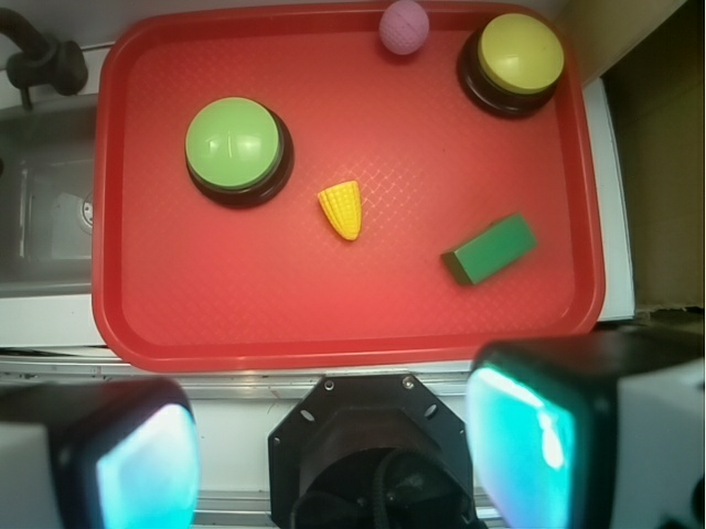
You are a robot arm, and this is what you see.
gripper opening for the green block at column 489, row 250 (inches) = 1.2
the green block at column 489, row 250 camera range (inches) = 10.6
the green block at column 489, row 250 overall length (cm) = 6.7
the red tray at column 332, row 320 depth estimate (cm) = 28.7
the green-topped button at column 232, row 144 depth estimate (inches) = 10.2
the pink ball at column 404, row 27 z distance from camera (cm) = 27.7
